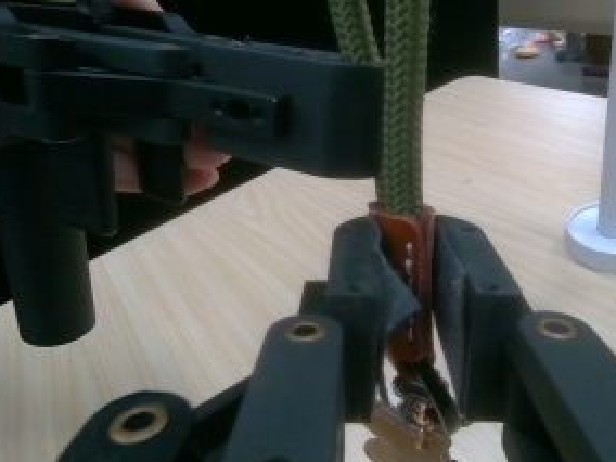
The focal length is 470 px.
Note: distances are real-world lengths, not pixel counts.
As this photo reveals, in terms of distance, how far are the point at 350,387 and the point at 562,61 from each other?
260.0cm

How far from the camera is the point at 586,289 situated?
0.27 m

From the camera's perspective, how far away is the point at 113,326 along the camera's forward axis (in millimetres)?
363

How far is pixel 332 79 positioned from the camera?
9.5 centimetres

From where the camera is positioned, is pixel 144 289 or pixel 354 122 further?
pixel 144 289

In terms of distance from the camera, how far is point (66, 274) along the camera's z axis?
0.19 metres

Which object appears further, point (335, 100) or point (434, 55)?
point (434, 55)

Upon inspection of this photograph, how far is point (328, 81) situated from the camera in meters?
0.10

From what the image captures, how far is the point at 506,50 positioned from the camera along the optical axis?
2.47 meters

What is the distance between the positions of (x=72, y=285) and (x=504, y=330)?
0.557 feet

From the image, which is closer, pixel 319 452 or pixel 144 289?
pixel 319 452

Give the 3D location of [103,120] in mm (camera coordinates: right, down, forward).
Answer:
(-45, -25, 110)

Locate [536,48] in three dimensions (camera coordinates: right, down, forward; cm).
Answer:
(123.7, -98.8, 240.4)

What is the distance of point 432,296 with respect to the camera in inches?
3.66

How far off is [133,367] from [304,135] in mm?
270

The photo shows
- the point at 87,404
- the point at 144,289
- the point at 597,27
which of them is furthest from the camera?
the point at 597,27

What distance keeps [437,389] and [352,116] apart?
5.7 cm

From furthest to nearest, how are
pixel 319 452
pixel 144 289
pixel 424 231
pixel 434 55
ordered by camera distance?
pixel 434 55 > pixel 144 289 > pixel 424 231 > pixel 319 452

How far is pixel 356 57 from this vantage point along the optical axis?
10.2 cm

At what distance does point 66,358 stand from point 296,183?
0.794 ft

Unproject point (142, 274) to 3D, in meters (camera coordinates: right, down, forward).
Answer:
(-0.136, 0.036, 0.408)

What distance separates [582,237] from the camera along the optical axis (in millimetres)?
285
